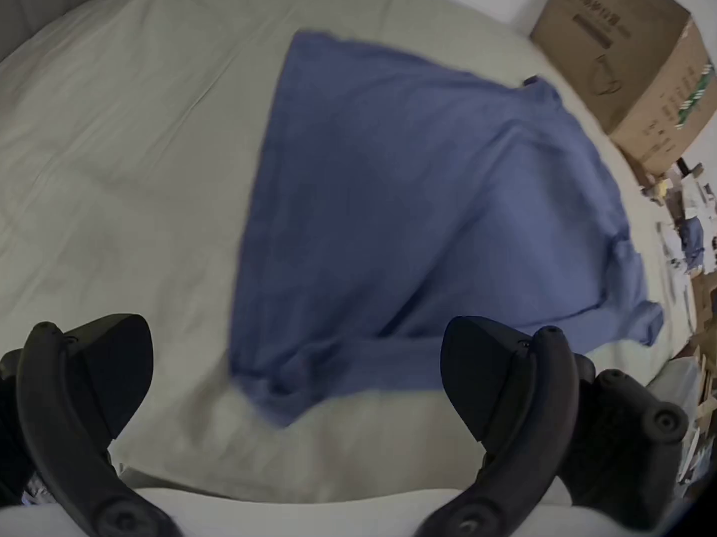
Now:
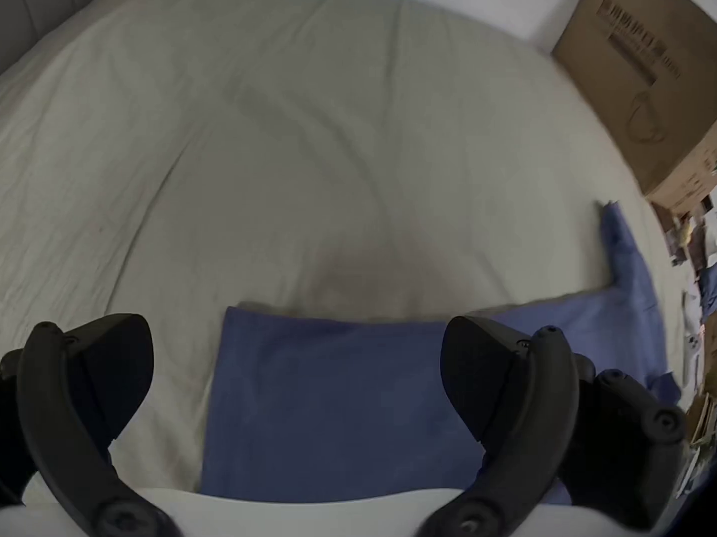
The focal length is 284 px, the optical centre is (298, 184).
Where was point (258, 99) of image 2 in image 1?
[303, 16]
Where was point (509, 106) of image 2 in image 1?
[472, 45]
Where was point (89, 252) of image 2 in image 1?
[203, 62]
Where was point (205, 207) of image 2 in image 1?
[279, 48]
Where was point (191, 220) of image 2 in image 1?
[272, 52]
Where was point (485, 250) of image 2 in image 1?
[447, 90]
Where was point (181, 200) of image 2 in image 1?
[264, 45]
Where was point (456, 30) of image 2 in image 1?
[439, 5]
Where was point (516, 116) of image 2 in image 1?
[477, 50]
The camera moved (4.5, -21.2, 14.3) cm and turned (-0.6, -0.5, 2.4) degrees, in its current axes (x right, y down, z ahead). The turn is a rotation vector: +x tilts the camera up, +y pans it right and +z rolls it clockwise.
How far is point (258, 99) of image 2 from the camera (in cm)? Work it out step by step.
Match in image 1: (303, 16)
Lens distortion: too large to triangulate
Depth by eye ≈ 30.2 cm
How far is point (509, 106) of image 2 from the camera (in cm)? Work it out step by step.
Match in image 1: (472, 45)
Lens distortion: too large to triangulate
Depth by eye ≈ 36.8 cm
